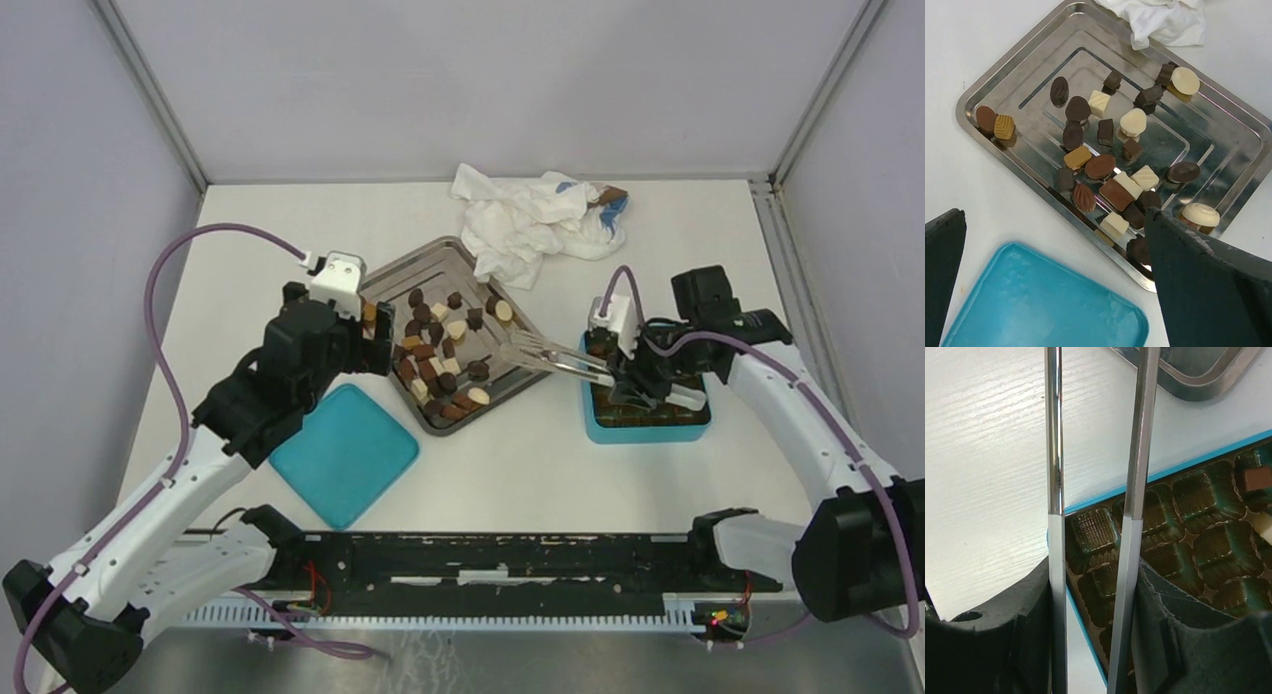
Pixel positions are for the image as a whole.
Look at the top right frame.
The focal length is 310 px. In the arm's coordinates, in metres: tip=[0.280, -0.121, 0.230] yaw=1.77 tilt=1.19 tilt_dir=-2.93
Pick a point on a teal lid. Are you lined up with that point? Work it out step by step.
Teal lid: at (1049, 303)
Where the gripper would land, going straight down: (1066, 247)
Error right in the image ≈ -0.019 m
Error up in the image ≈ -0.059 m
Image right, in the arm's axes = (cos(yaw), sin(yaw)) = (cos(1.77), sin(1.77)) = (-0.198, 0.980)
Image up, in the arm's axes = (-sin(yaw), cos(yaw)) = (-0.980, -0.198)
Move = error right × image right + error up × image up = -0.019 × (-0.198, 0.980) + (-0.059) × (-0.980, -0.198) = (0.062, -0.007) m
Target = tip + move = (0.280, -0.121) + (0.062, -0.007) = (0.342, -0.128) m
Length of the move = √(0.062² + (-0.007)²) = 0.062 m
Lined up (within 0.02 m)? 0.062 ≥ 0.02, so no
